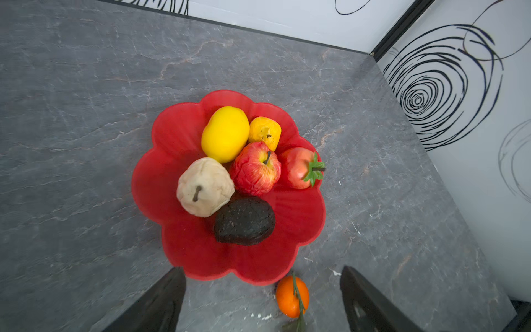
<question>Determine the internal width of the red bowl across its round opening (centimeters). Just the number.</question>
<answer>23</answer>
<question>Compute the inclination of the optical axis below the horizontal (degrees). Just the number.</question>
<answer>58</answer>
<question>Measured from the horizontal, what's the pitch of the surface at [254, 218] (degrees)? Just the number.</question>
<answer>5</answer>
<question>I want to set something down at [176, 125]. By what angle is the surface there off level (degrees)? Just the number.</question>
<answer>32</answer>
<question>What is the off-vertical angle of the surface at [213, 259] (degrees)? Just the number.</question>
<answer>43</answer>
